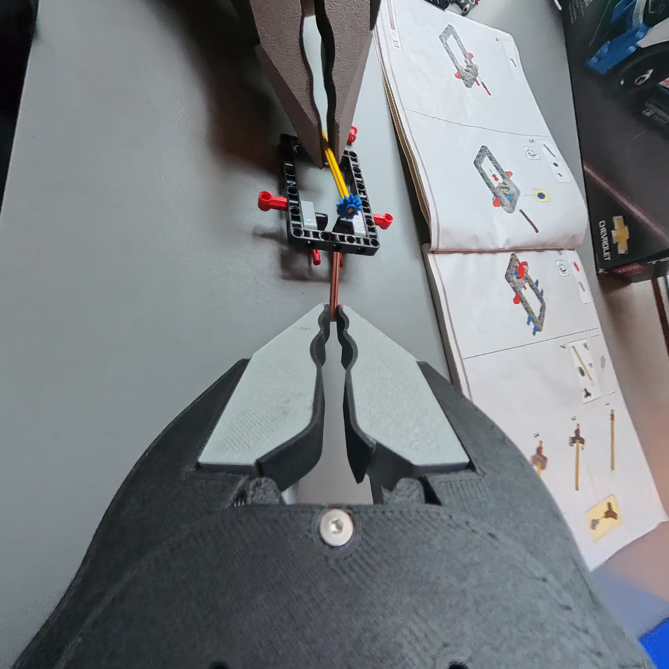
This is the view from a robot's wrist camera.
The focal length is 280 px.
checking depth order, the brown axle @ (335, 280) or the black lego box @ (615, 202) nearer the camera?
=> Measured from the camera, the closer of the brown axle @ (335, 280) and the black lego box @ (615, 202) is the brown axle.
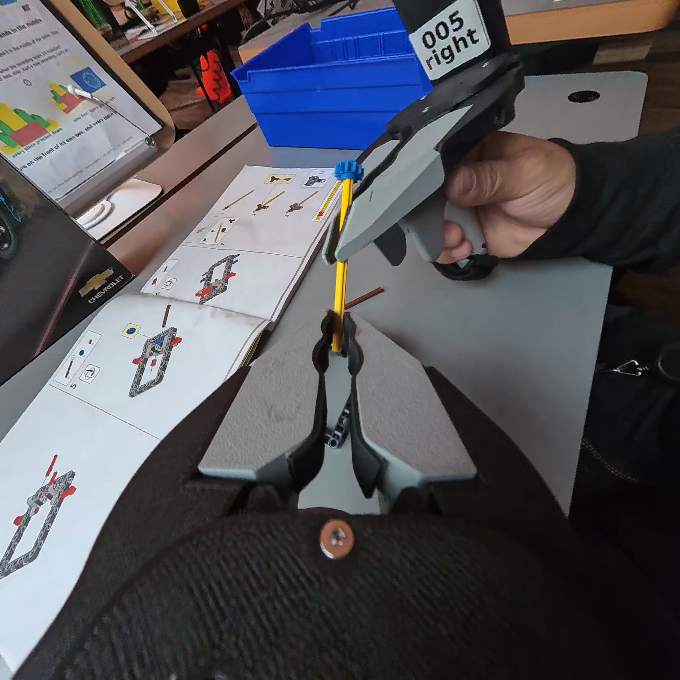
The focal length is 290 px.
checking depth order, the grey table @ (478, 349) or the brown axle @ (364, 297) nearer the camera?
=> Measured from the camera, the closer of the grey table @ (478, 349) and the brown axle @ (364, 297) is the grey table.
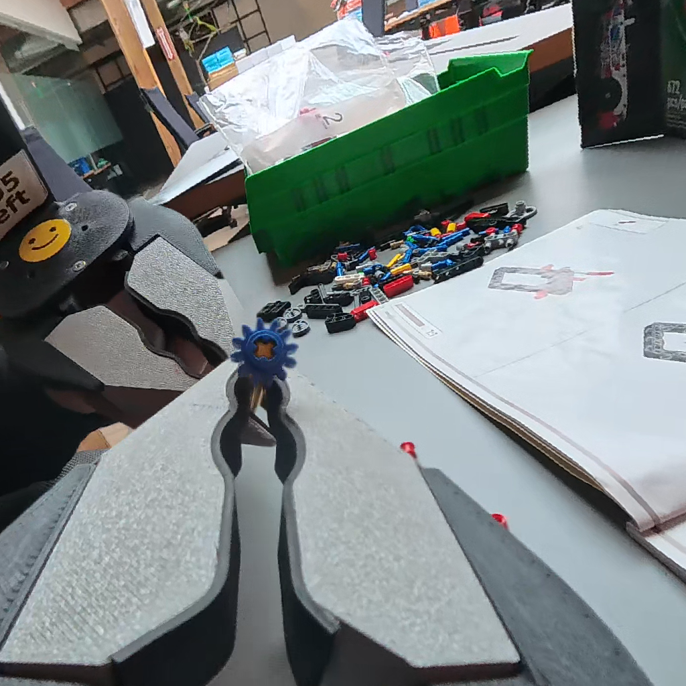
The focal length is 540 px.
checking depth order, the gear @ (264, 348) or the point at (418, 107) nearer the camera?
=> Measured from the camera, the closer of the gear @ (264, 348) and the point at (418, 107) is the gear @ (264, 348).
